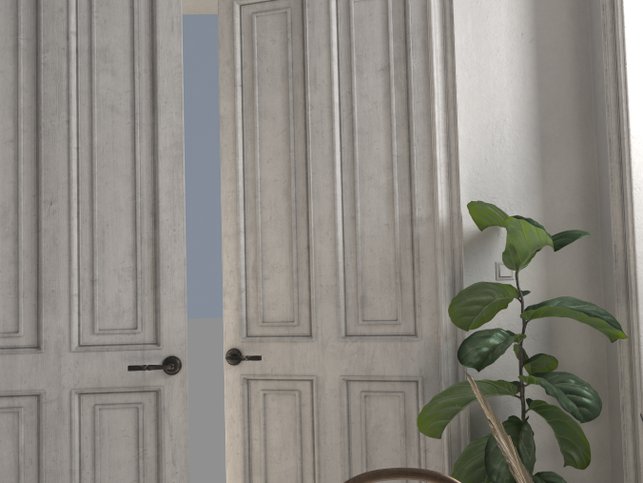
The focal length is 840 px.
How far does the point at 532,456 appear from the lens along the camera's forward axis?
296cm

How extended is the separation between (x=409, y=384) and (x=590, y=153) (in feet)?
4.20

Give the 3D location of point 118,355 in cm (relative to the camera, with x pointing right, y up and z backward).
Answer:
(-85, -48, -357)

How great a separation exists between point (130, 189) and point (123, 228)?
0.17 m

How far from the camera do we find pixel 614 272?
11.1ft

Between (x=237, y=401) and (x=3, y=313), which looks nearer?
(x=3, y=313)

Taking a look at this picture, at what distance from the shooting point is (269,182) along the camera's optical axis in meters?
3.95

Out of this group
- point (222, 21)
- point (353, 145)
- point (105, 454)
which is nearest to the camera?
point (105, 454)

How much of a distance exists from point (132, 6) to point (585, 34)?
78.3 inches

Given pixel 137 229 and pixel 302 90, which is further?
pixel 302 90

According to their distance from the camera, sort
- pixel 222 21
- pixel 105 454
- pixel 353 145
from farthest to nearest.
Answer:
pixel 222 21 > pixel 353 145 > pixel 105 454

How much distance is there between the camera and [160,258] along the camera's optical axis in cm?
359

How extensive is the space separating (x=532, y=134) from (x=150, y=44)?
1.70 meters

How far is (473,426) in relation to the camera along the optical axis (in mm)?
3578

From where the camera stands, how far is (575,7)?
12.2 feet

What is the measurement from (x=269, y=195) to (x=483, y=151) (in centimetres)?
101

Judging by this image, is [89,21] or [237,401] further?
[237,401]

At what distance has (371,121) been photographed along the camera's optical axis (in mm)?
3783

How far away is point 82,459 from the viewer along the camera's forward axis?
3551mm

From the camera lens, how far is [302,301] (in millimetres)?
3862

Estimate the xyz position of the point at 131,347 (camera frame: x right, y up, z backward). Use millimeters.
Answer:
(-798, -444, -3573)

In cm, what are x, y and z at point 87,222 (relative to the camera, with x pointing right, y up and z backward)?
(-99, 8, -361)

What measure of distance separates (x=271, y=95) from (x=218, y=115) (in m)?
40.6
